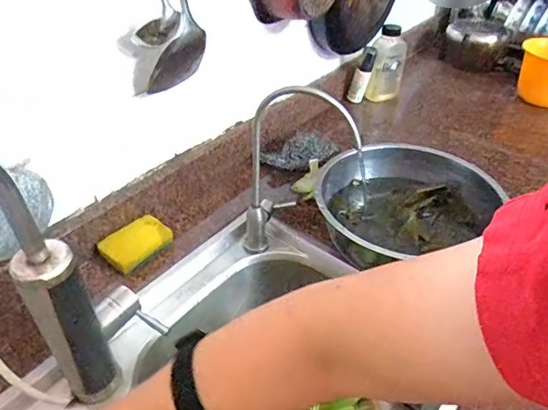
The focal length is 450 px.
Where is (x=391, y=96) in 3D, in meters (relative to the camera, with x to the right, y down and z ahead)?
(0.268, -0.247, 1.021)

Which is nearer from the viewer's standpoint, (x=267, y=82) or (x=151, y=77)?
(x=151, y=77)

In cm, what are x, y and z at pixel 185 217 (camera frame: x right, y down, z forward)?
(-14.1, 2.0, 71.8)

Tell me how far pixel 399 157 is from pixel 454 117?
0.371 meters

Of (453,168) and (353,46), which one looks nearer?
(453,168)

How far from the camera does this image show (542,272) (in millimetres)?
155

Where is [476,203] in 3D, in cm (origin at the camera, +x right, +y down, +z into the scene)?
(29.1, -0.2, 64.6)

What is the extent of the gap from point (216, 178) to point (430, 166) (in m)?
0.348

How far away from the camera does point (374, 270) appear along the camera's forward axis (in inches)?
10.66

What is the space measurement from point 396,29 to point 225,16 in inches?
14.13

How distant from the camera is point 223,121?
117.1cm

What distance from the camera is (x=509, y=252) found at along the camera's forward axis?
0.560 ft

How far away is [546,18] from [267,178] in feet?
2.991

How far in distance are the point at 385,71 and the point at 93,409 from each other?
0.845 m

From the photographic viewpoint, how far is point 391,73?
994mm

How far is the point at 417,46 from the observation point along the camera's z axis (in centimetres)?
115.2

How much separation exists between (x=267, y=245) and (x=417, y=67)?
746 mm

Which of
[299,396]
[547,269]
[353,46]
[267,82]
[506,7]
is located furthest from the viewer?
[506,7]

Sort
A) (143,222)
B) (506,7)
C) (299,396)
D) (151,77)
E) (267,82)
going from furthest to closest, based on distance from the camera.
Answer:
1. (506,7)
2. (267,82)
3. (143,222)
4. (151,77)
5. (299,396)

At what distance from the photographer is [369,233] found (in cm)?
65.0

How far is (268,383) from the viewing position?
0.934 ft

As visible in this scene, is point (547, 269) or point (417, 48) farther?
point (417, 48)

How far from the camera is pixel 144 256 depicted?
0.635 meters
